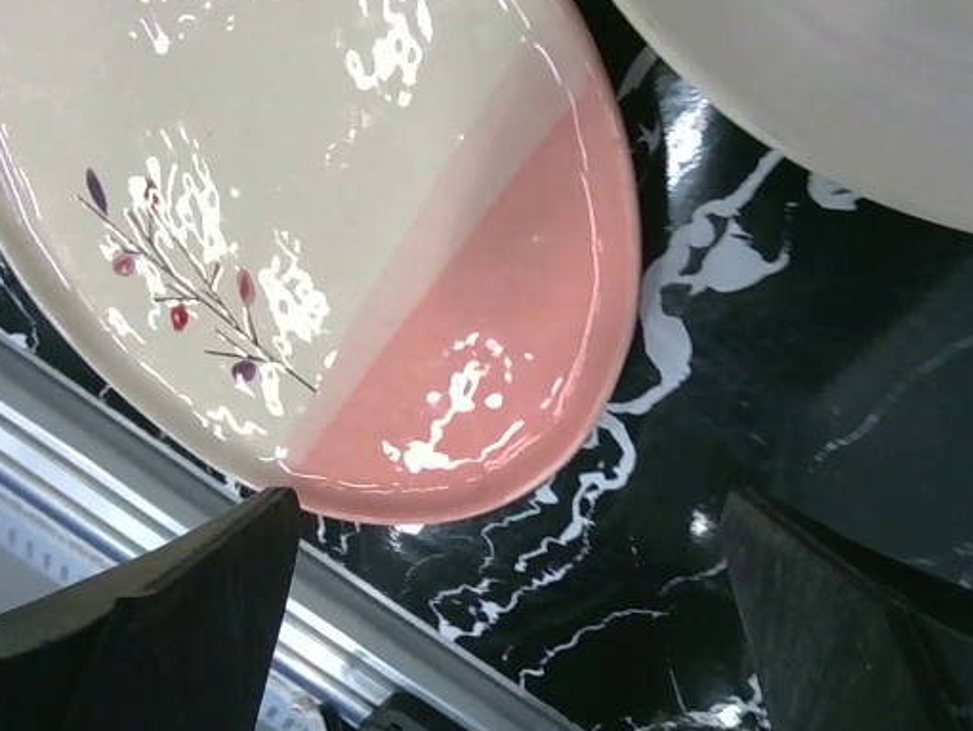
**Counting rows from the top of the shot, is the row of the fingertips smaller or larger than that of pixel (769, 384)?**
The row number is larger for the fingertips.

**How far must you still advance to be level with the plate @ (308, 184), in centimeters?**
Approximately 8.7 cm.

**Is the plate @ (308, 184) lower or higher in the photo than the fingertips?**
The plate @ (308, 184) is higher in the photo.

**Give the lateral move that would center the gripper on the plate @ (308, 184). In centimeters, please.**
Maybe 5.2 cm left.

